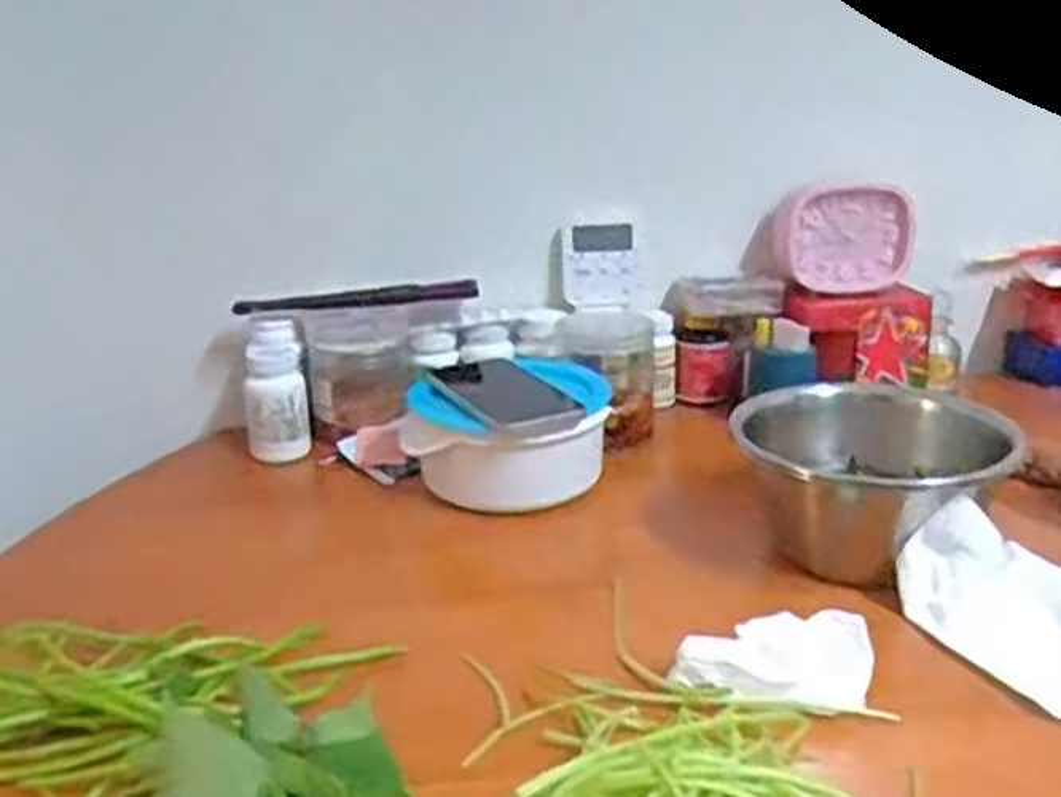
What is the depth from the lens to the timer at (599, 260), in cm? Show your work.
Edge pixels: (549, 266), (638, 266)
Real span across the view ≈ 8.4 cm
Span in the image = 638 − 549 = 89 px
Focal length ≈ 1040 px
Distance = focal length × real span / span in the image = 1040 × 8.4 / 89 = 98.2 cm
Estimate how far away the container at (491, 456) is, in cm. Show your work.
Edge pixels: (399, 435), (604, 435)
Real span across the view ≈ 15.9 cm
Span in the image = 604 − 399 = 205 px
Distance = focal length × real span / span in the image = 1040 × 15.9 / 205 = 80.7 cm
